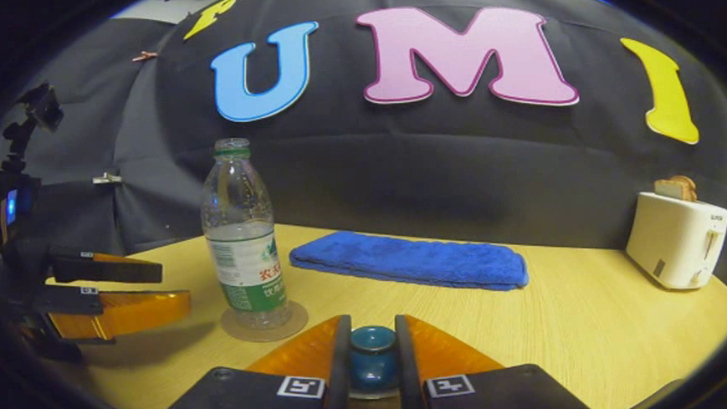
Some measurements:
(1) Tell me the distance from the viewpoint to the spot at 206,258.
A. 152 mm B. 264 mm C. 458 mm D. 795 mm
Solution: C
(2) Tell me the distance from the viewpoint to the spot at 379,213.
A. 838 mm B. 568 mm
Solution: B
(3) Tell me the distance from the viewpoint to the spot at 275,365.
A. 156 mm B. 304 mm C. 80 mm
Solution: C
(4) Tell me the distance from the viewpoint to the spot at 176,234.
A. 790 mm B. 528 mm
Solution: A
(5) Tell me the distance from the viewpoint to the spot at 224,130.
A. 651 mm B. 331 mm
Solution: A
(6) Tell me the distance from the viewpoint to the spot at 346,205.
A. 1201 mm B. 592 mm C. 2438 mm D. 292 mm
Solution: B
